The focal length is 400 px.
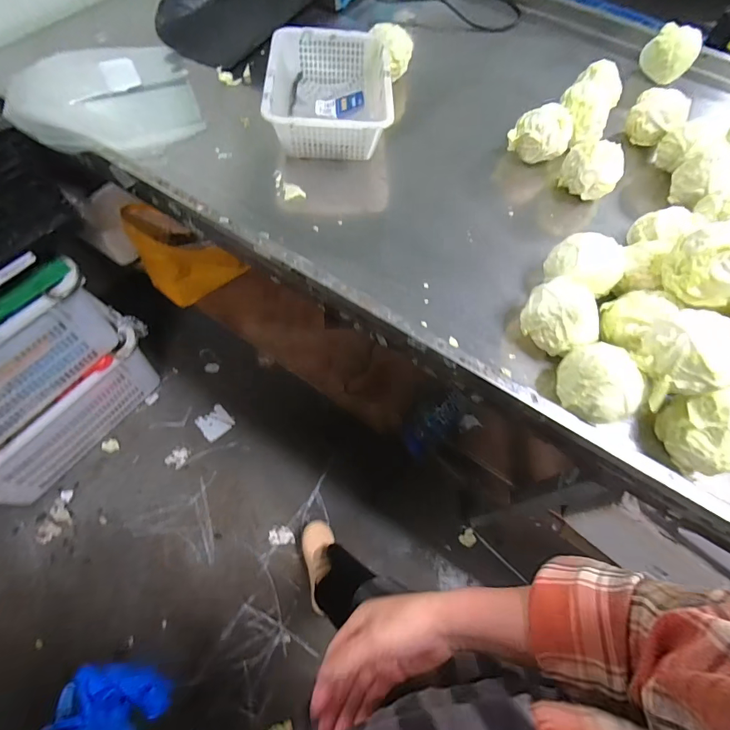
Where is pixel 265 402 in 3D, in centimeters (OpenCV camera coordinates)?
(-33.9, 12.6, 136.6)

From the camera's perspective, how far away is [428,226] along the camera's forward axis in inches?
27.90

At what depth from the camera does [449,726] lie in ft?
0.74

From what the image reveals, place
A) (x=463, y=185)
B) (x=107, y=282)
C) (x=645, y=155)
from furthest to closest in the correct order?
1. (x=107, y=282)
2. (x=645, y=155)
3. (x=463, y=185)

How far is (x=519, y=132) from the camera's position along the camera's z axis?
0.75 metres

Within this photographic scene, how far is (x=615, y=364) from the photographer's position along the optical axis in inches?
19.41

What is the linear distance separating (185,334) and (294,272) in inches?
38.34

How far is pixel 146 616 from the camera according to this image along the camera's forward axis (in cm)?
105.9

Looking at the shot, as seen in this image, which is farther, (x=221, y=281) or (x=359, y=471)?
(x=359, y=471)

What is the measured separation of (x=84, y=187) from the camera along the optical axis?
2.938 ft

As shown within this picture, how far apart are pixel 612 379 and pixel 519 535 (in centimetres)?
84.3

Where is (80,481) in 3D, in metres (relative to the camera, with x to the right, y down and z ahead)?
(-0.857, 0.351, 1.211)

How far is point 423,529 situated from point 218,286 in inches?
35.65

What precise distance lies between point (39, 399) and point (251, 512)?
624 mm

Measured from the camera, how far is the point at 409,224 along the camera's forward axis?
27.97 inches

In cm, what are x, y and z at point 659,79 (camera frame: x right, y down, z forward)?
(64.8, -62.8, 88.4)

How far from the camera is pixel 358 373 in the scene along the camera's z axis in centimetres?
94.7

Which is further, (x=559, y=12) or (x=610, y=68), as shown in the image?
(x=559, y=12)

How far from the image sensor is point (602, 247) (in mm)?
582

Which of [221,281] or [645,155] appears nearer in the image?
[645,155]

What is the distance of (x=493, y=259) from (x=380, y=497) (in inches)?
32.65

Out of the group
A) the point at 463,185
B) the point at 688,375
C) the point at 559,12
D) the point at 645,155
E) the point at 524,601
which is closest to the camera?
the point at 524,601

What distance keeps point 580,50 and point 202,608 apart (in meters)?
1.73
